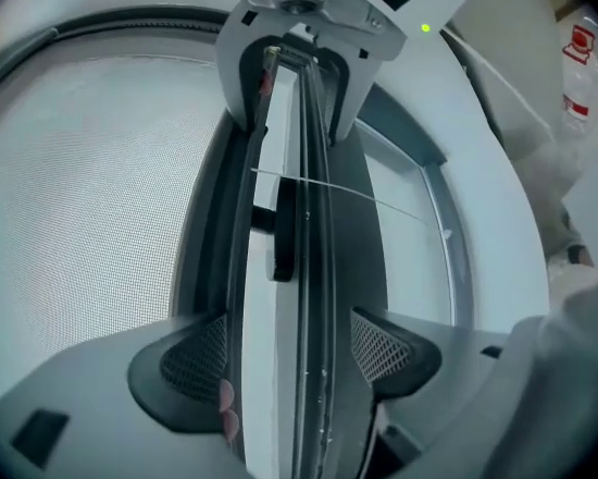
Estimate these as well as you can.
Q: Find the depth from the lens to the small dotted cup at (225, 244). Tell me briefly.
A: I can't see the small dotted cup here.
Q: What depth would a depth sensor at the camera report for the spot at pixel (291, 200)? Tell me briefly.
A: The spot at pixel (291, 200) sits about 16.9cm away.
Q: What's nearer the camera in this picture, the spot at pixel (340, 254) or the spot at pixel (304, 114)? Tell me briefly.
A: The spot at pixel (340, 254).
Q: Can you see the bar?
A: Yes.
